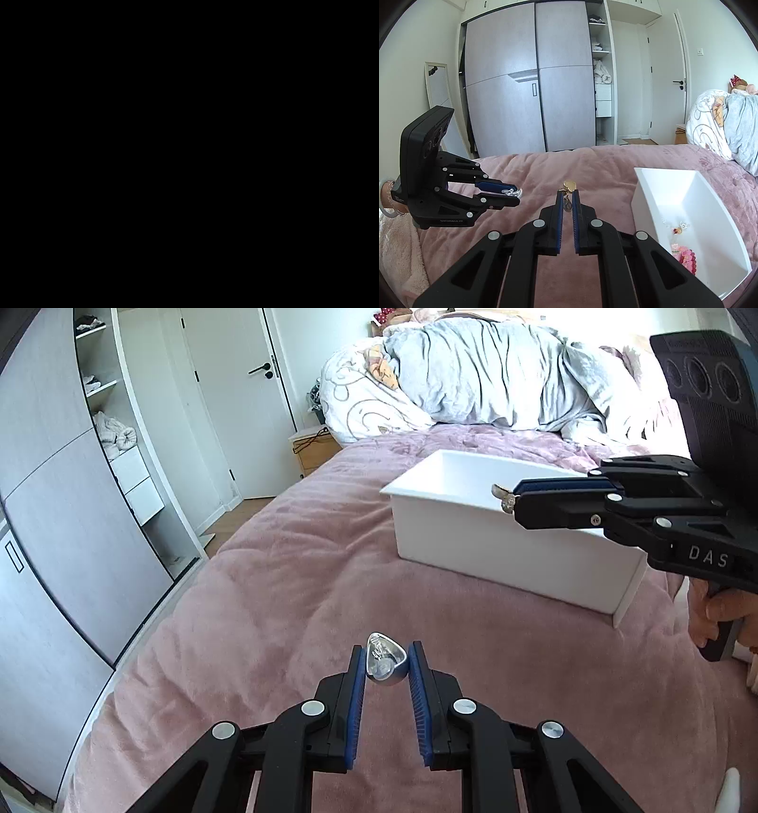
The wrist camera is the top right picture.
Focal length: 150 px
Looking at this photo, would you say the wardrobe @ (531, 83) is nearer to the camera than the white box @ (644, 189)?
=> no
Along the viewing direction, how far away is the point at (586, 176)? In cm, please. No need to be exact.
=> approx. 40 centimetres
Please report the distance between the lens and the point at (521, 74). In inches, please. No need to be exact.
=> approx. 52 inches
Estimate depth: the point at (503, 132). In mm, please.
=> approx. 1566 millimetres
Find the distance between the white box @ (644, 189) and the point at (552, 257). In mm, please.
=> approx. 195 millimetres
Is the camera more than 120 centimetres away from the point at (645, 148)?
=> no
